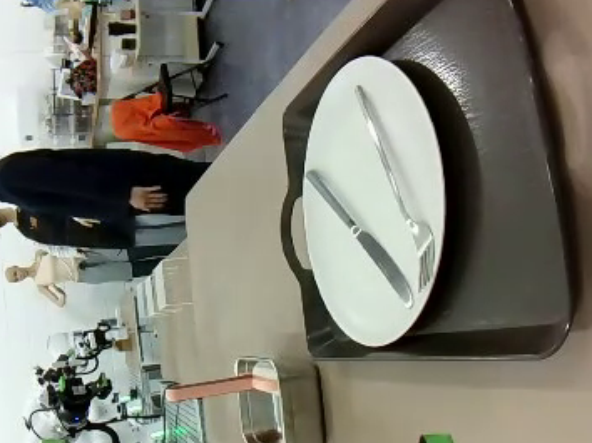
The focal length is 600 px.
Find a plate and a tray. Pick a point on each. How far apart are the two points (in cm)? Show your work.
Plate: pixel (358, 295), depth ≈ 56.6 cm
Tray: pixel (450, 27), depth ≈ 41.6 cm
Difference across the image ≈ 21.1 cm
Depth difference = 56.6 - 41.6 = 15.0 cm
Total distance = √(difference across the image² + depth difference²) = √(21.1² + 15.0²) = 25.9 cm
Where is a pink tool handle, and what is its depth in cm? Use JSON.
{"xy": [239, 383], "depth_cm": 74.2}
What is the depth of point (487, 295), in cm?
41.4
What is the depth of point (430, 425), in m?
0.496
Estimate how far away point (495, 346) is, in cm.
38.9
